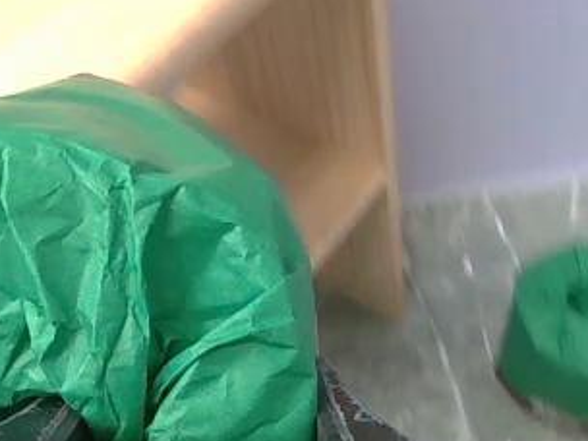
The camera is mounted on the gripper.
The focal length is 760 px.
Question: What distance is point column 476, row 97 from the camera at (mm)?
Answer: 714 millimeters

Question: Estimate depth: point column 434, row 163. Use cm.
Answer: 77.8 centimeters

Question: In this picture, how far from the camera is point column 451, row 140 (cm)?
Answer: 75.3 centimeters

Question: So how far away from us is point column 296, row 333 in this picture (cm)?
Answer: 12.1 centimeters

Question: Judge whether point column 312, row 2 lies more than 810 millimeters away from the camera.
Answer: no

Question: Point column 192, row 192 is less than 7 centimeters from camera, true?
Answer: no

